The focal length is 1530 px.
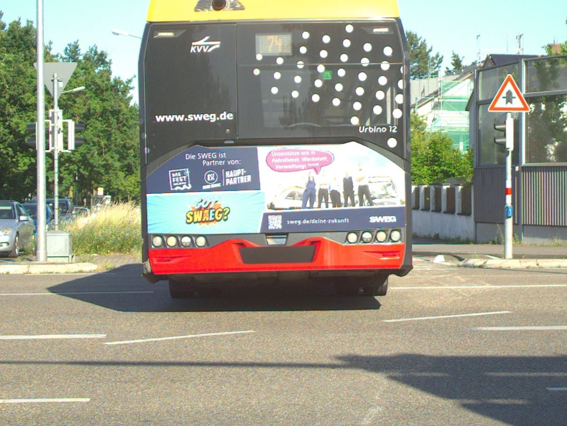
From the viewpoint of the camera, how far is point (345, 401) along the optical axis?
9664mm

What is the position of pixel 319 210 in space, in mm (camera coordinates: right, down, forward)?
(319, -24, 13848)

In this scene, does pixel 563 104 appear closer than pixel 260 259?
No

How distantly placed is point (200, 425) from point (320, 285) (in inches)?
272

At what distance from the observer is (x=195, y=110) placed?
13901 millimetres

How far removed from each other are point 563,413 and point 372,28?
5.43 meters

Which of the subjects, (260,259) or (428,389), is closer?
(428,389)

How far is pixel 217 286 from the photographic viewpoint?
50.0 feet

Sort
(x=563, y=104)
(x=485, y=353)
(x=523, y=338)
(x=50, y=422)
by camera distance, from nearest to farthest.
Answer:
1. (x=50, y=422)
2. (x=485, y=353)
3. (x=523, y=338)
4. (x=563, y=104)

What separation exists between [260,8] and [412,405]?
534 centimetres

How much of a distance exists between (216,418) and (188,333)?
166 inches

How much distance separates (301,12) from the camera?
13862mm

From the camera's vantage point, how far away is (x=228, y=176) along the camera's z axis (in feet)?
45.6

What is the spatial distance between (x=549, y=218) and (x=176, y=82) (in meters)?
31.8

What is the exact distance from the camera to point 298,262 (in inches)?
547

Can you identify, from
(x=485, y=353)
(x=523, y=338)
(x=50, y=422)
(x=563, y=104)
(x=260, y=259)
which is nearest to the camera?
(x=50, y=422)

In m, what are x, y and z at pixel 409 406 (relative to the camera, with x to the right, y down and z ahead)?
(0.78, 1.19, 9.50)

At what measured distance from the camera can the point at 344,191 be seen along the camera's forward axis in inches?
546

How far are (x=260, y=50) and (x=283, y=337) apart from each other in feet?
8.64

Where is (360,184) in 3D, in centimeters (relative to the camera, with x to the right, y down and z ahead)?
(70, -26, 1394)

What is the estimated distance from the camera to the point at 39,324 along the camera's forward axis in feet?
46.3

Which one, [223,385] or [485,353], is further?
[485,353]

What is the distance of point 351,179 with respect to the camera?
13.9 meters
